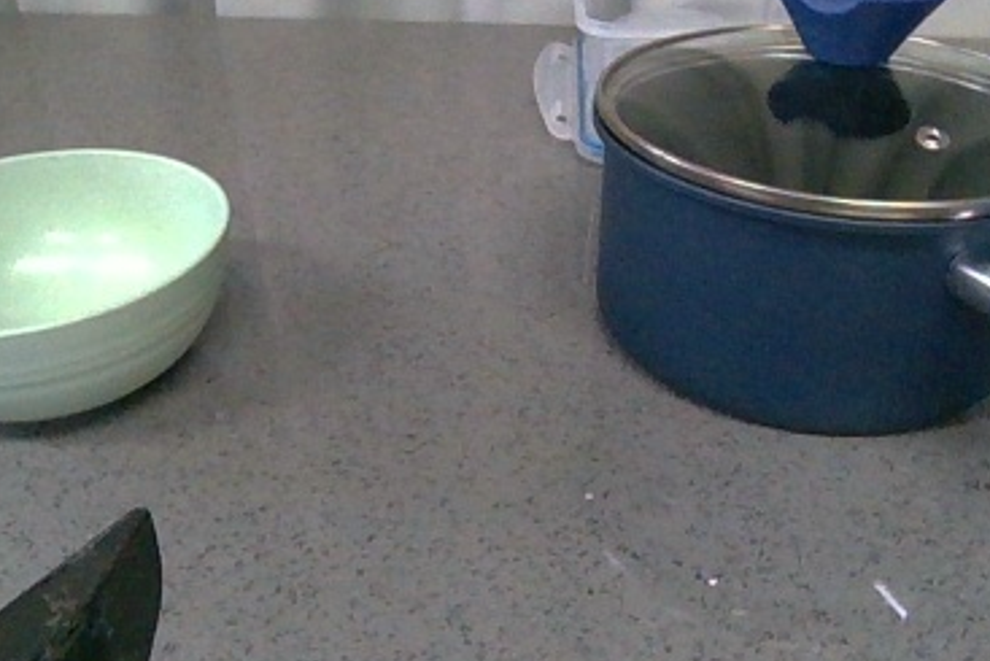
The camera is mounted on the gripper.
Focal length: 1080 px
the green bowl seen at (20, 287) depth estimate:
42.2 cm
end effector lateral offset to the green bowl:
19.5 cm left
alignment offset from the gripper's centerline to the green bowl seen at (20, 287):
19.5 cm left, then 13.8 cm down
